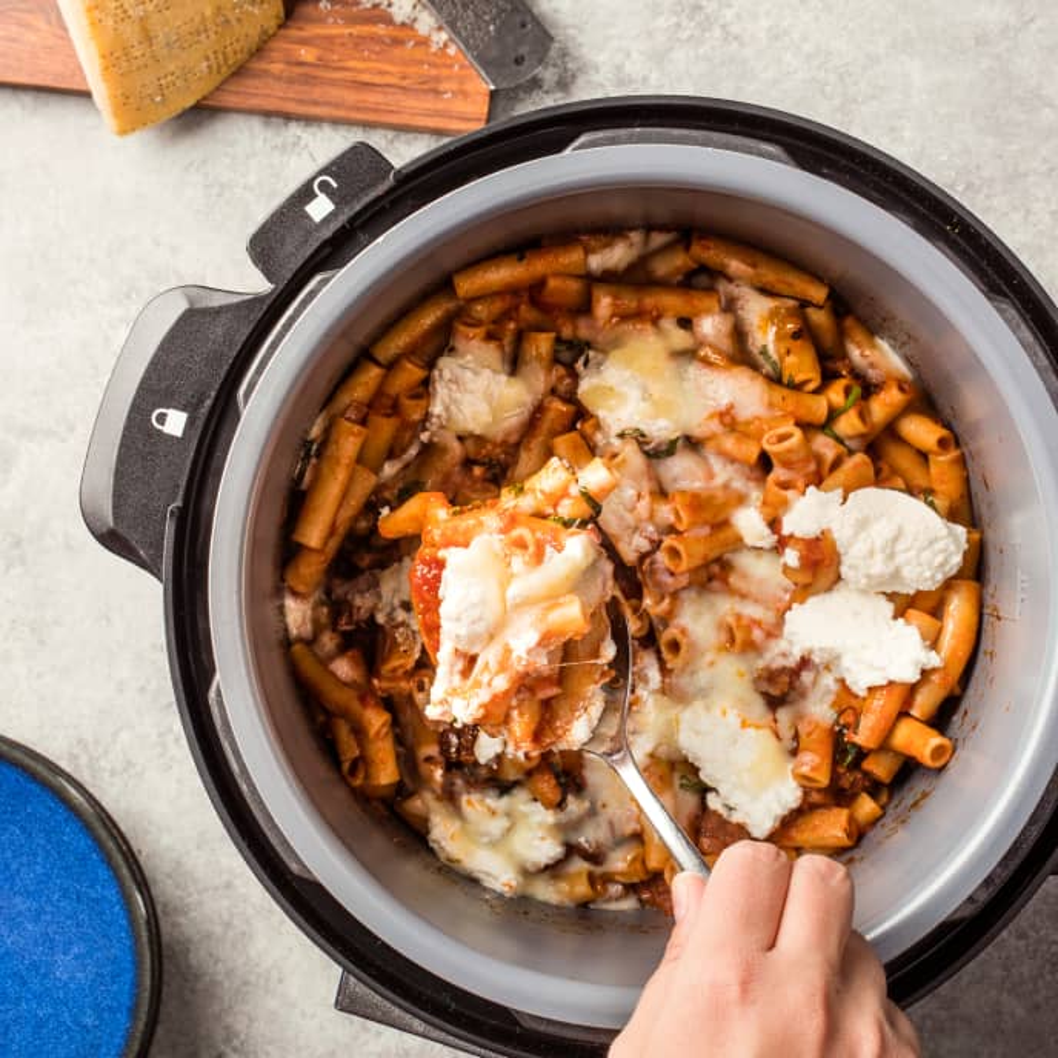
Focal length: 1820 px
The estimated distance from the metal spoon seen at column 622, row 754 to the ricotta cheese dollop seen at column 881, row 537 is 4 inches.
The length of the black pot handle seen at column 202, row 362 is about 5 inches.
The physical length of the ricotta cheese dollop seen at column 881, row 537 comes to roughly 2 inches.
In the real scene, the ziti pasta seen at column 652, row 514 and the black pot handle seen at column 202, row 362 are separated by 6 inches, point to point.
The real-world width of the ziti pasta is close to 8 inches.
